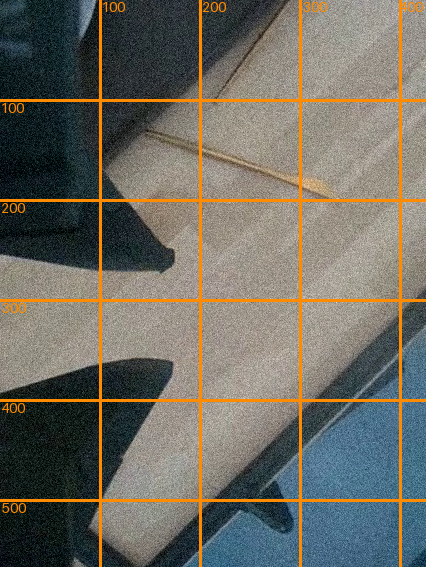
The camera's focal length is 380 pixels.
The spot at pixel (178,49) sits thirty-eight centimetres from the camera.
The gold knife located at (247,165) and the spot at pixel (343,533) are one hundred fifty-one centimetres apart.
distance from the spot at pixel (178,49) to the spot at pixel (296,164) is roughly seventeen centimetres
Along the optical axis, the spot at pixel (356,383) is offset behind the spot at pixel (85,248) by thirty-five centimetres.
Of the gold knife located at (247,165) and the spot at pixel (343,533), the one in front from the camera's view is the gold knife located at (247,165).
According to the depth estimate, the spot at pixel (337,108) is forty centimetres from the camera.
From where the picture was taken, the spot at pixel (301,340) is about forty-two centimetres away.
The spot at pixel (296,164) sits forty centimetres from the camera.
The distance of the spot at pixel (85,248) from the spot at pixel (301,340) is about thirty-eight centimetres.
